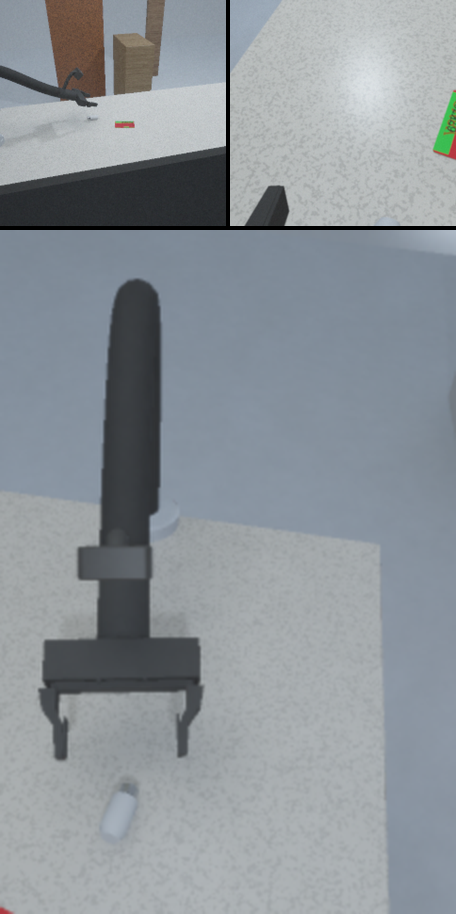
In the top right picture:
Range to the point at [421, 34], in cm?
about 35.8 centimetres
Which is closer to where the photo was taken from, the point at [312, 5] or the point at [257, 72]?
the point at [257, 72]
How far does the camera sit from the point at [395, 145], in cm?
about 25.4 centimetres
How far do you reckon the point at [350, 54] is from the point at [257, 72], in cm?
about 12.0 centimetres
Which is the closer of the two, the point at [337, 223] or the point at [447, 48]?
the point at [337, 223]
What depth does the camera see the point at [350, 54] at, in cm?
about 34.9 centimetres
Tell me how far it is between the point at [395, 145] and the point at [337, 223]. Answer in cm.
about 8.8 centimetres
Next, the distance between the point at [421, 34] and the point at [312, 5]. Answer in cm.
about 18.9 centimetres
